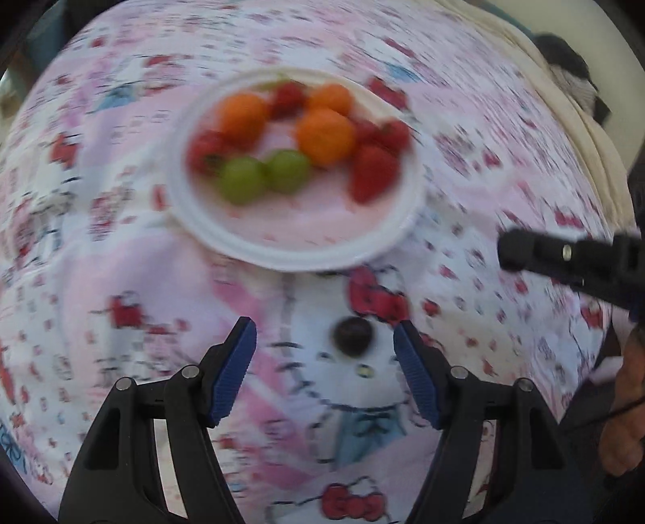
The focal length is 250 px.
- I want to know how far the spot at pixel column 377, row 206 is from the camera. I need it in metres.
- 0.178 metres.
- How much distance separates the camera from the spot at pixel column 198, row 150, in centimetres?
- 13.6 centimetres.
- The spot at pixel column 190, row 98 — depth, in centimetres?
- 15.7 centimetres.
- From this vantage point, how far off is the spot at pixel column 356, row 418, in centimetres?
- 11.8 centimetres.
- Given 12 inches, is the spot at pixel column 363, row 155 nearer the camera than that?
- Yes.
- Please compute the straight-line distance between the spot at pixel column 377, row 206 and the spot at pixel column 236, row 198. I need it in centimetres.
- 10.0 centimetres.
